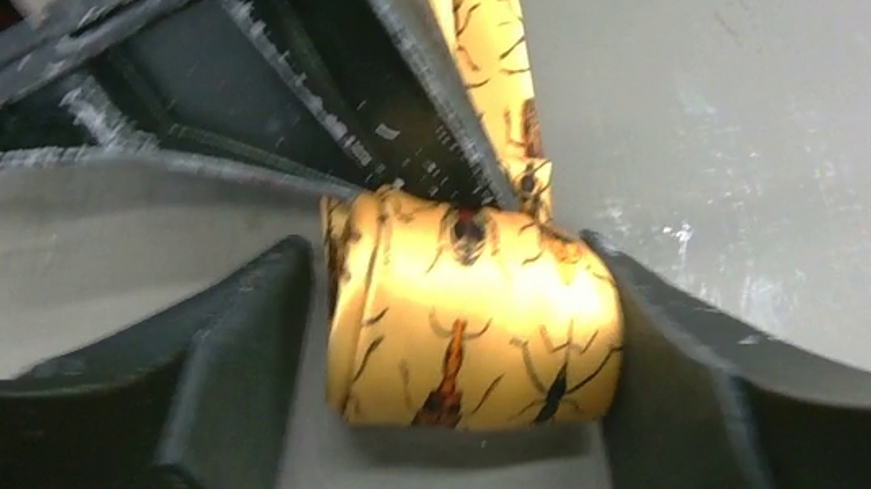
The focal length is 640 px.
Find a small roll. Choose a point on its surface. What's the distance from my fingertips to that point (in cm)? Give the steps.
Where the fingertips would meet: pixel (441, 251), depth ≈ 14.9 cm
Small roll: pixel (478, 318), depth ≈ 11.4 cm
Forward = object depth - fingertip depth = 11.4 - 14.9 = -3.5 cm
Right of the fingertips ≈ 0.6 cm
Down from the fingertips ≈ 0.8 cm
Straight-line distance = sqrt(forward^2 + right^2 + down^2) = sqrt((-3.5)^2 + 0.6^2 + 0.8^2) = 3.6 cm
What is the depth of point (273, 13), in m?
0.11
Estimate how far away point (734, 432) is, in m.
0.07
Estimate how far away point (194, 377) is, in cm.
8.2
